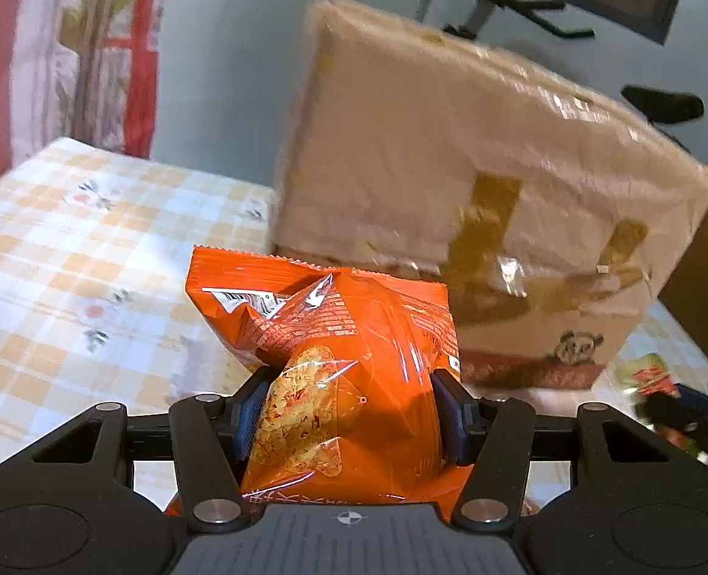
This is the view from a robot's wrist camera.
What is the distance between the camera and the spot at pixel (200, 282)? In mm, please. 143 mm
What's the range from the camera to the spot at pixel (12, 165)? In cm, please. 43.7 cm
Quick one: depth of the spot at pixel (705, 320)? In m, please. 0.720 m
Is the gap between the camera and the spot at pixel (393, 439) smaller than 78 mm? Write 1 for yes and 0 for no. 0
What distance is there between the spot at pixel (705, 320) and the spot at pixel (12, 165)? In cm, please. 120.1 cm
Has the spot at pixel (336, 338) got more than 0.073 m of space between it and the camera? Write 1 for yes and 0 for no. 1
